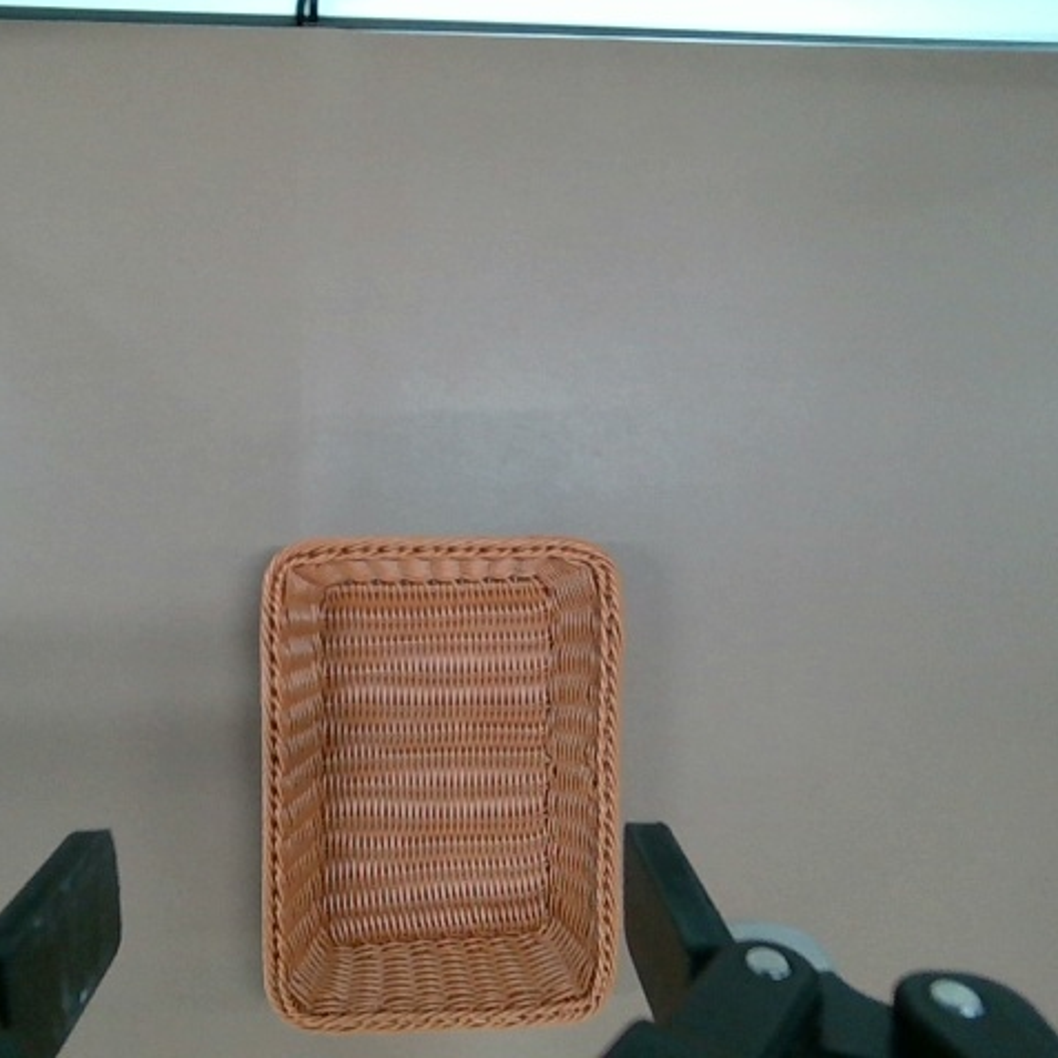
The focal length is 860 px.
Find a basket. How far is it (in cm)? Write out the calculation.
Position in the image: (440, 675)
Opposite edges: (265, 785), (618, 782)
Size in pixels = √((618 − 265)² + (785 − 782)²) = 353 px
Real size ≈ 24.1 cm
Distance from the camera = focal length × real size / size in pixels = 860 × 24.1 / 353 = 58.7 cm
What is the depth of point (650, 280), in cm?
64.2
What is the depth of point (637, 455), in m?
0.645
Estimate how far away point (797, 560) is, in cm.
65.2
